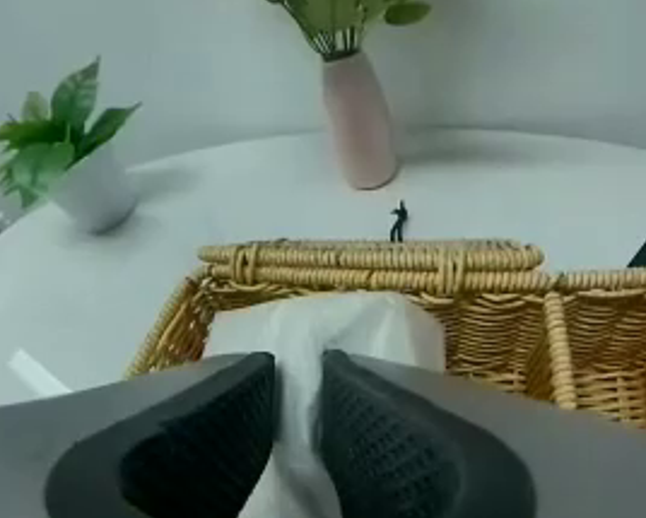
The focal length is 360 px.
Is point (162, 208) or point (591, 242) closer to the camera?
point (591, 242)

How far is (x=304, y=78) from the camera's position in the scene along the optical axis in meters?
0.384

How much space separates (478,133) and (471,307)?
0.871 feet

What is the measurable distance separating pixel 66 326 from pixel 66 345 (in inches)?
1.10

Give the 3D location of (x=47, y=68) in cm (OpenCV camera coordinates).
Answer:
(-50.6, -32.3, 49.3)

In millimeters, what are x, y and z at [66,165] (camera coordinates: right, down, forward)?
(-248, -80, 294)

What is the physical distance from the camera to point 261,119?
0.451 m

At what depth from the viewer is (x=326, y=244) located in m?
0.197

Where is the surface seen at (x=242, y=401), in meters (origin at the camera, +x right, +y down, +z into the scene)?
(-0.021, 0.039, 0.098)

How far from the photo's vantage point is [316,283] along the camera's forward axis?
18.7 centimetres

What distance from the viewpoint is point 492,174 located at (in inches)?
12.57

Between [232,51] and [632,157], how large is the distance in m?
0.451

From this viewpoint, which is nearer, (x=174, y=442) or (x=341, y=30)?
(x=174, y=442)

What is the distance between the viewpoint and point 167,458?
6.9 centimetres

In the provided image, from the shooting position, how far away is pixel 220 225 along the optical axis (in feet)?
1.237

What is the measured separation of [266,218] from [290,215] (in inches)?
1.03

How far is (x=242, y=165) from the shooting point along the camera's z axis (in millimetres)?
446

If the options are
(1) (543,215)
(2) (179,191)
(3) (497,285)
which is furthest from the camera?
(2) (179,191)

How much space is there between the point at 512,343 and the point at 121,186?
44.0 centimetres

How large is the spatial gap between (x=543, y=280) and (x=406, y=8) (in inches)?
8.35

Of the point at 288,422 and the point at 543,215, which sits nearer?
the point at 288,422

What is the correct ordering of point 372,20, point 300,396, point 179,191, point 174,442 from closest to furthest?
point 174,442 < point 300,396 < point 372,20 < point 179,191

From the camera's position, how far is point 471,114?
1.158 feet
